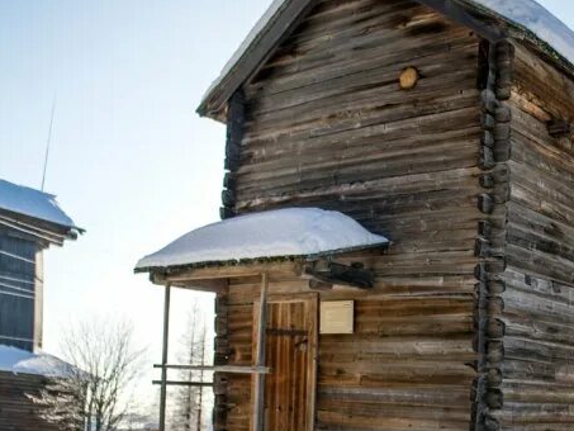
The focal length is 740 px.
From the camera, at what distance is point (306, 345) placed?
9.76 m

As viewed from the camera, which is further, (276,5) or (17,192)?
(17,192)

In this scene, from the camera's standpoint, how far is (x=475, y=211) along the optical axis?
8.36 m

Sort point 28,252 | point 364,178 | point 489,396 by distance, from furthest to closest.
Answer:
point 28,252 → point 364,178 → point 489,396

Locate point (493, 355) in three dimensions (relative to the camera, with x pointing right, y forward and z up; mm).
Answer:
(2313, 7890, -1557)

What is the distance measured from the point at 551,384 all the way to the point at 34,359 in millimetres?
29410

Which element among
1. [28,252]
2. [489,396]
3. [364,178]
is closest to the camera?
[489,396]

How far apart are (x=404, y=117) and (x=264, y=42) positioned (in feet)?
8.82

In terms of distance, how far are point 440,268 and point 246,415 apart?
367cm

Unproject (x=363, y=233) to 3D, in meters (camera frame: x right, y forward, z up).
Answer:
(0.94, 8.85, -0.23)

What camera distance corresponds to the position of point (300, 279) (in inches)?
380

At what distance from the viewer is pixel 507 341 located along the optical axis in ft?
26.5

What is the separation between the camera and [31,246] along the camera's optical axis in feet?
121

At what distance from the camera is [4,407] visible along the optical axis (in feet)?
109

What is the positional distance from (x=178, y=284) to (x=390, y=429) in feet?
11.4

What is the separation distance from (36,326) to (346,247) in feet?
101

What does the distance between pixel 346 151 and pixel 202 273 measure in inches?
98.1

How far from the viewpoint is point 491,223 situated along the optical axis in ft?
27.1

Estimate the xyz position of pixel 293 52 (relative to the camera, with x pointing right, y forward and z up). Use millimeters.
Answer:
(165, 11055, 2299)

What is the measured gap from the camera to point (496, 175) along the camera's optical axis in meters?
8.36

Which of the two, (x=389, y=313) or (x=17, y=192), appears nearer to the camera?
(x=389, y=313)

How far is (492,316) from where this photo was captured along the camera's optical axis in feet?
26.2

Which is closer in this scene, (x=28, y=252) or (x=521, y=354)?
(x=521, y=354)
